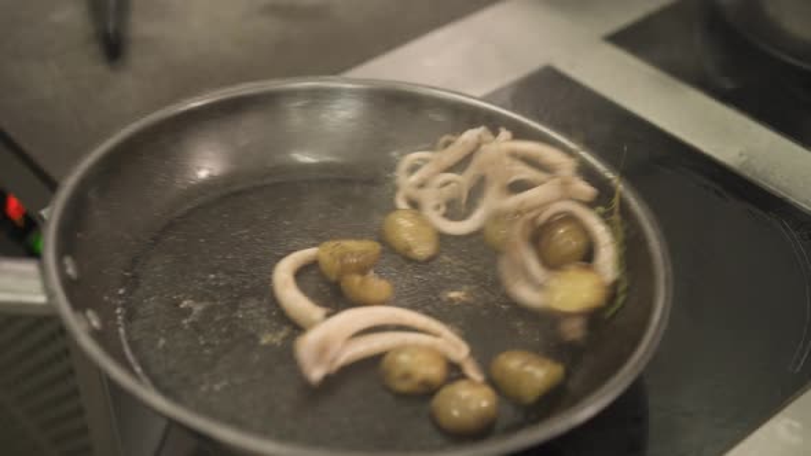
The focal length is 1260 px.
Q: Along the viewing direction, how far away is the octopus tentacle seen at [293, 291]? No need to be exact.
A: ~63 cm.
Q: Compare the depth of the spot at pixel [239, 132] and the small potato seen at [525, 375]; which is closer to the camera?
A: The small potato seen at [525, 375].
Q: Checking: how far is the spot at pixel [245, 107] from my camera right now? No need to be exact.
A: ~73 cm.
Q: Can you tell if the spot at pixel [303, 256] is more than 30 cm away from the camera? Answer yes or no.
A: Yes.
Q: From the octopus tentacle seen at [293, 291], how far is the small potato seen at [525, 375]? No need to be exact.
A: ~13 cm.
